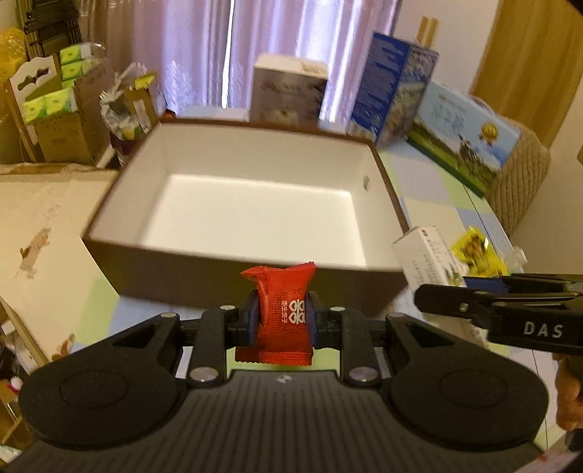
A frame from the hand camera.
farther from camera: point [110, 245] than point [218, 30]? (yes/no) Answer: no
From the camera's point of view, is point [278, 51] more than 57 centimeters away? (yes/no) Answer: yes
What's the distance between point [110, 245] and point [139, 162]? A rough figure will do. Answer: approximately 16 centimeters
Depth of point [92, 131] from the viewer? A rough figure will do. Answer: approximately 86 centimeters
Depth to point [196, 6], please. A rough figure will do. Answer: approximately 101 centimeters
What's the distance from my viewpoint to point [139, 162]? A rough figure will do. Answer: approximately 32 centimeters
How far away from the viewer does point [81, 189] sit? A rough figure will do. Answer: approximately 77 centimeters
